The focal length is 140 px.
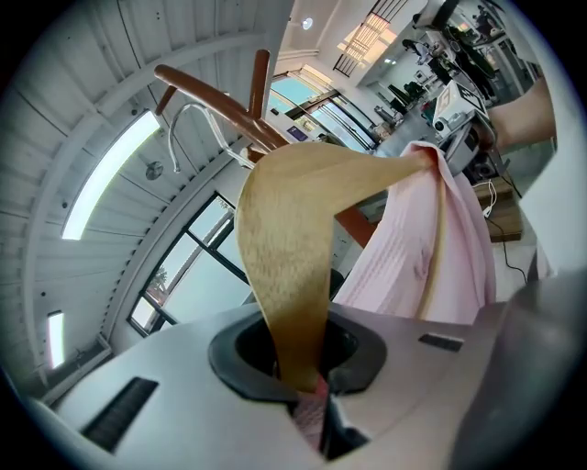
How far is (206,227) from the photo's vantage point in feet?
8.474

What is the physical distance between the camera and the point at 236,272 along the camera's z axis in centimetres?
259.6

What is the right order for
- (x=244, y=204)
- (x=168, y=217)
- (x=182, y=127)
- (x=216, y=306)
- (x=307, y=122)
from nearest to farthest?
1. (x=244, y=204)
2. (x=182, y=127)
3. (x=168, y=217)
4. (x=216, y=306)
5. (x=307, y=122)

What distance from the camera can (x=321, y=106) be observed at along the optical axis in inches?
149.68

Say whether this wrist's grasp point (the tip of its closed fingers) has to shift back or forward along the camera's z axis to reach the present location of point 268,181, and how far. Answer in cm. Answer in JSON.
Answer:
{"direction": "back", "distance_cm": 3.2}

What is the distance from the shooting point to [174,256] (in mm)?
2296

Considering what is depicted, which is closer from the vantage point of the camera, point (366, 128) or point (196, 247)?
point (196, 247)

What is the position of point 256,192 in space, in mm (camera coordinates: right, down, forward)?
(-22, -23, 77)

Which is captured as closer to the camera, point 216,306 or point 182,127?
point 182,127

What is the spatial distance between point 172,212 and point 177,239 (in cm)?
61.0

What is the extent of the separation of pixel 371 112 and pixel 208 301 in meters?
7.608

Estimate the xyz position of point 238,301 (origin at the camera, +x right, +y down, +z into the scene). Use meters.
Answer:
(-1.148, 1.445, 2.580)

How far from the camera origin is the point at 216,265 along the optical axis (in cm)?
253.7

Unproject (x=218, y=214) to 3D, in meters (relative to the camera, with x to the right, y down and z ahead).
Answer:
(-1.587, -0.370, 2.685)

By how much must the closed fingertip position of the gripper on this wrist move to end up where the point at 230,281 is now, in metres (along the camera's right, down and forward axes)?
(-1.303, 0.953, 2.472)

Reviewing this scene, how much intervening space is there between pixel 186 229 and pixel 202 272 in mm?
920

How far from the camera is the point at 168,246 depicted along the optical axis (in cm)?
224.4

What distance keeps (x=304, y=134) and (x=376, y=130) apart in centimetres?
272.0

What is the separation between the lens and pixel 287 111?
3411 millimetres

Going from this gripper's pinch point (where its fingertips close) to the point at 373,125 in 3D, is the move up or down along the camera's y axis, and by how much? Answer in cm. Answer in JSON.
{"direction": "up", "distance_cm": 390.6}

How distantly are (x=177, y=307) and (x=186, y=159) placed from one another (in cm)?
289.7

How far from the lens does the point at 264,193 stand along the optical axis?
0.254 ft

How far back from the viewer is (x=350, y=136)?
154.67 inches

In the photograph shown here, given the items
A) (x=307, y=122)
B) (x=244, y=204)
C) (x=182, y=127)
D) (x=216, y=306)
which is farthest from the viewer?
(x=307, y=122)

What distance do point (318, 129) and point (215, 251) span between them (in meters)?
4.375

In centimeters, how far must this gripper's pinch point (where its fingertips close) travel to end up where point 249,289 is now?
295.7

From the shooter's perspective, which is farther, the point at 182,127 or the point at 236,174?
the point at 236,174
